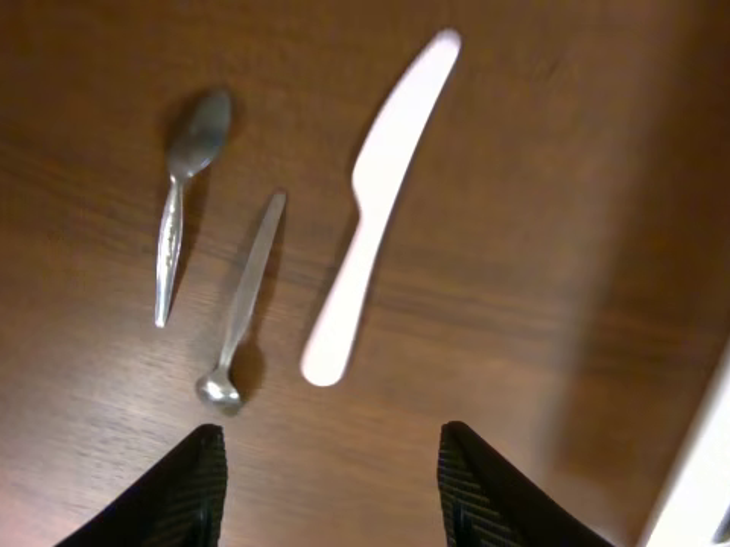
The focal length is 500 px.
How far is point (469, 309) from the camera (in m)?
0.23
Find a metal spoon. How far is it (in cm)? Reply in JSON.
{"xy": [218, 392], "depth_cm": 27.7}
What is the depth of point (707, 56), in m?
0.18
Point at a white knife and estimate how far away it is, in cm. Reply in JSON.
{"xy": [380, 164], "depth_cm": 21.9}
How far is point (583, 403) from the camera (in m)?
0.24
